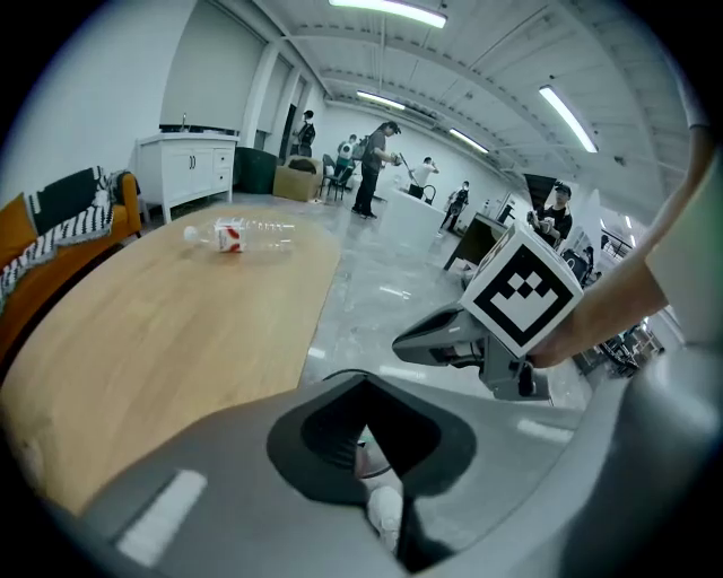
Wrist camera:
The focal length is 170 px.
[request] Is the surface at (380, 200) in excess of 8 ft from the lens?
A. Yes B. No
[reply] A
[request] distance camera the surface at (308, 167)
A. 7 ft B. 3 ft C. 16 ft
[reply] A
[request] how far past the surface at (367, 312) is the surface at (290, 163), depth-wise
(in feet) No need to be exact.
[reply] 4 ft.
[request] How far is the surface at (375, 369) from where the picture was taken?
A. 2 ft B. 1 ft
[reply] A
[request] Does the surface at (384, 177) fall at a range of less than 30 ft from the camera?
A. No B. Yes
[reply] B
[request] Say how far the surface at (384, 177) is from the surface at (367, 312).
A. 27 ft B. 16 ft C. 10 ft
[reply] B
